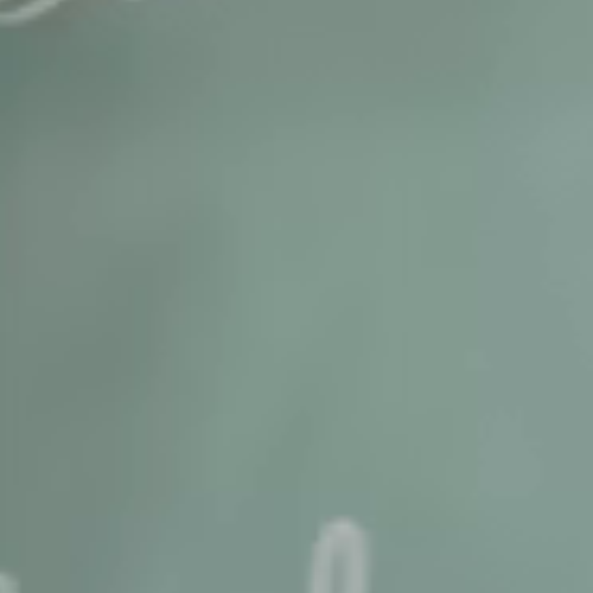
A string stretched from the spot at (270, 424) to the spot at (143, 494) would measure 2.8 centimetres.
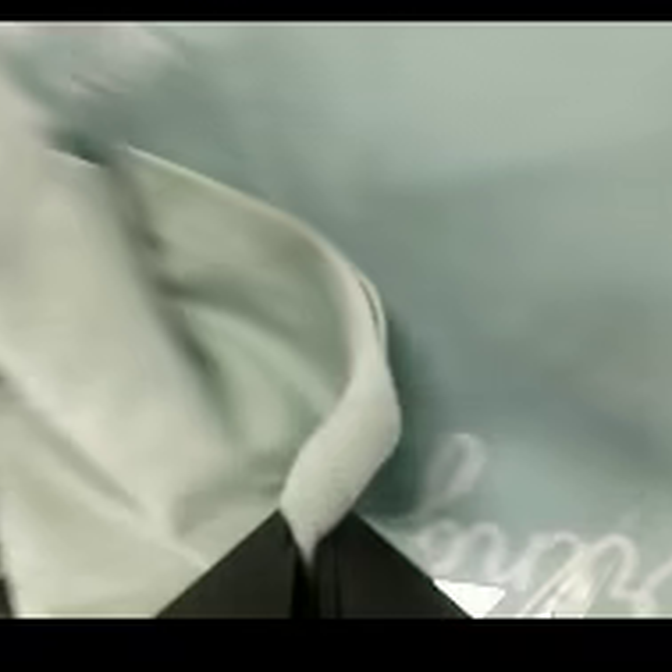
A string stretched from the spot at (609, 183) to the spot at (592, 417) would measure 4.7 centimetres.
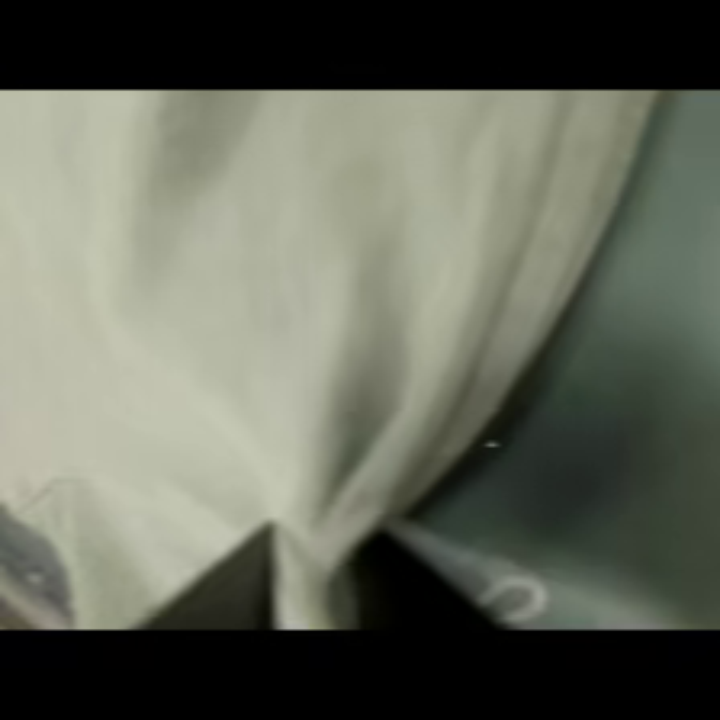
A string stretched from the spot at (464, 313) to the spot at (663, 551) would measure 5.1 centimetres.
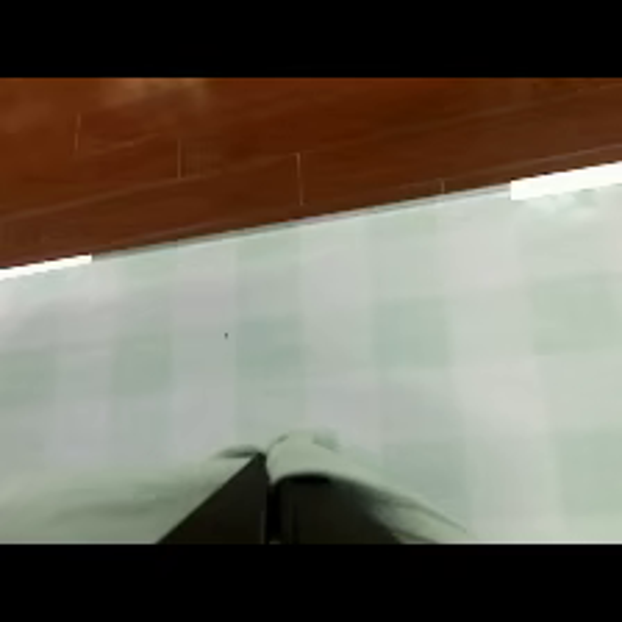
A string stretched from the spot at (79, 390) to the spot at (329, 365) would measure 15.2 centimetres.
